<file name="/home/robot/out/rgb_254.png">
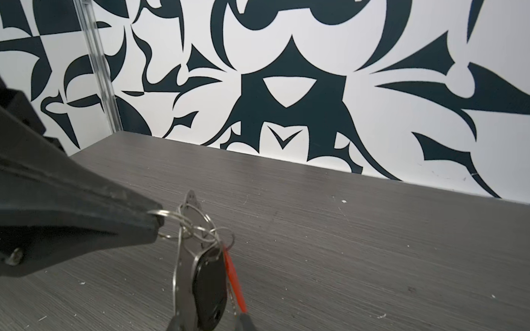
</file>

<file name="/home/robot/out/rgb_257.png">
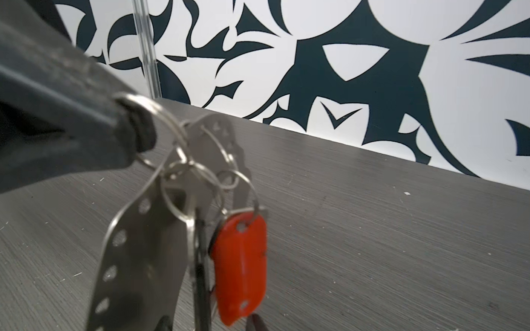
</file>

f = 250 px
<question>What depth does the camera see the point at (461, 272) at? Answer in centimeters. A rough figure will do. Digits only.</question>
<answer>34</answer>
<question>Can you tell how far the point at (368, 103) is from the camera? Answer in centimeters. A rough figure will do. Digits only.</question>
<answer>55</answer>
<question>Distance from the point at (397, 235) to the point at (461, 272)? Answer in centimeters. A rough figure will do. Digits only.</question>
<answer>7</answer>
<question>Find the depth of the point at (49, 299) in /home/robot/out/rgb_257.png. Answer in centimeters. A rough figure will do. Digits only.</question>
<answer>24</answer>
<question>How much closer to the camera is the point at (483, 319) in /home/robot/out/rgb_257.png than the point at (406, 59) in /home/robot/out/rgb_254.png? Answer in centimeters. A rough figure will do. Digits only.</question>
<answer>21</answer>
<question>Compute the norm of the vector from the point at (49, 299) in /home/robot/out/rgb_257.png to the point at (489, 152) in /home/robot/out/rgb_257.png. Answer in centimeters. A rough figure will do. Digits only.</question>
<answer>69</answer>
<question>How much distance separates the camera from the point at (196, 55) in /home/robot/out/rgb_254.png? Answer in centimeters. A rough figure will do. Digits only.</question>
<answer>61</answer>
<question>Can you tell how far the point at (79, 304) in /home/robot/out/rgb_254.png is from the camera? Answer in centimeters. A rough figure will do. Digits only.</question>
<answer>28</answer>
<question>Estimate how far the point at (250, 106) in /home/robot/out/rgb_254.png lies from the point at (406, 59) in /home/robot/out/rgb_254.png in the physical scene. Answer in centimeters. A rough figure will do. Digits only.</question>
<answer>30</answer>
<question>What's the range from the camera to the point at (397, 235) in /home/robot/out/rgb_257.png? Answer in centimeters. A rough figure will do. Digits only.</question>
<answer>38</answer>
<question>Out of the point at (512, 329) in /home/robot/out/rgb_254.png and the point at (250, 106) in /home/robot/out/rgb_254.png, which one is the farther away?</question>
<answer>point at (250, 106) in /home/robot/out/rgb_254.png</answer>
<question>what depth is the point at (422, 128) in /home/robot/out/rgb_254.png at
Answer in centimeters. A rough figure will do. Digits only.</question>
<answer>54</answer>
